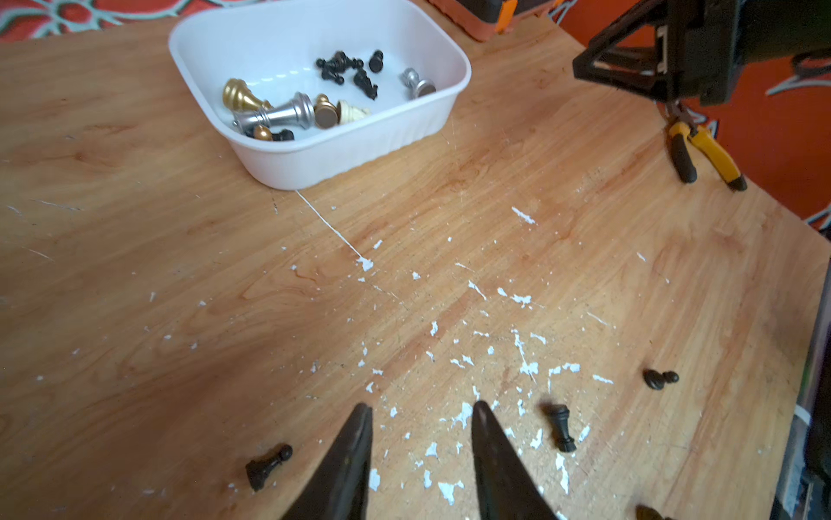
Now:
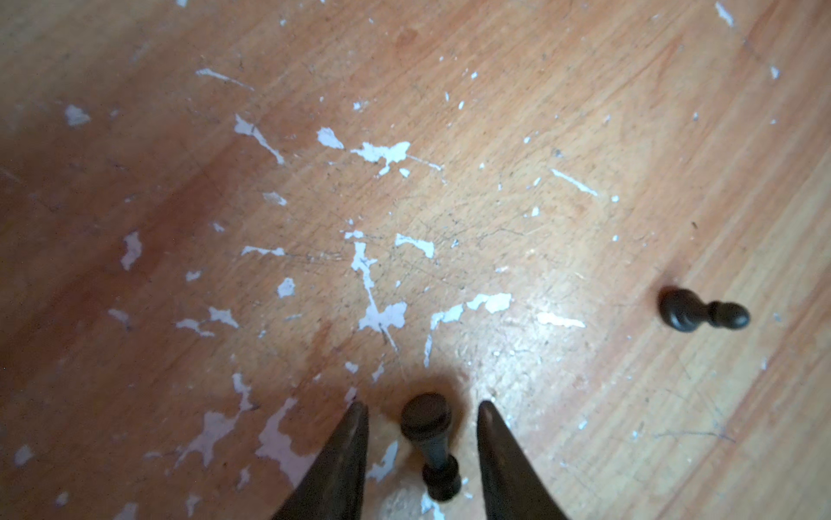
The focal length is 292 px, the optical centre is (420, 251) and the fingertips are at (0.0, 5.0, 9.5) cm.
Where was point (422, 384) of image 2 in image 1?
[549, 401]
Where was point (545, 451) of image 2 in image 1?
[607, 444]
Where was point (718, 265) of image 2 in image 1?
[665, 361]
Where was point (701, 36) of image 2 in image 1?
[634, 264]
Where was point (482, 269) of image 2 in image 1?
[565, 351]
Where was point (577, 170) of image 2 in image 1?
[597, 312]
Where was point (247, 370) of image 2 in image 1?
[478, 385]
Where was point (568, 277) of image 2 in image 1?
[602, 359]
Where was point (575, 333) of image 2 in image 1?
[610, 386]
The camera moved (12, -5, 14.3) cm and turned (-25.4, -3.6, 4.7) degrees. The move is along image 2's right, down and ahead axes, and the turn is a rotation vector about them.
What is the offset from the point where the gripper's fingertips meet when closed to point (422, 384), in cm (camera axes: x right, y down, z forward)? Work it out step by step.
Same point in image 1: (549, 401)
Lens distortion: small
Corrected for the turn = (549, 401) rotated by (25.4, 3.6, -4.7) degrees = (563, 252)
Parallax in x = 563 - 422 = 141 px
Pixels from centre = 563 - 420 = 143 px
Depth = (focal length * move right - pixels from centre * move ahead) / parallax = (292 * 12 - 143 * 14.3) / 141 = (3504 - 2044.9) / 141 = 1459.1 / 141 = 10.3 cm
Right of the camera: about 0.1 cm
Down from the camera: about 4.4 cm
Offset = (right, down, depth) - fingertips = (0.1, 4.4, 10.3) - (0.0, 5.0, 9.5) = (0.1, -0.6, 0.8) cm
Between the fingers? maybe
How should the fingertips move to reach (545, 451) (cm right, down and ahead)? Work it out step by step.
Same point in image 1: (607, 444)
Lens distortion: small
Corrected for the turn = (607, 444) rotated by (25.4, 3.6, -4.7) degrees = (611, 283)
Parallax in y = 283 - 451 = -168 px
Pixels from centre = 283 - 251 = 32 px
Depth = (focal length * move down - pixels from centre * move ahead) / parallax = (292 * (-5) - 32 * 14.3) / (-168) = (-1460 - 457.6) / (-168) = -1917.6 / (-168) = 11.4 cm
Right of the camera: about 4.9 cm
Down from the camera: about 7.3 cm
Offset = (right, down, depth) - fingertips = (4.9, 7.3, 11.4) - (0.0, 5.0, 9.5) = (4.9, 2.3, 1.9) cm
Between the fingers? no
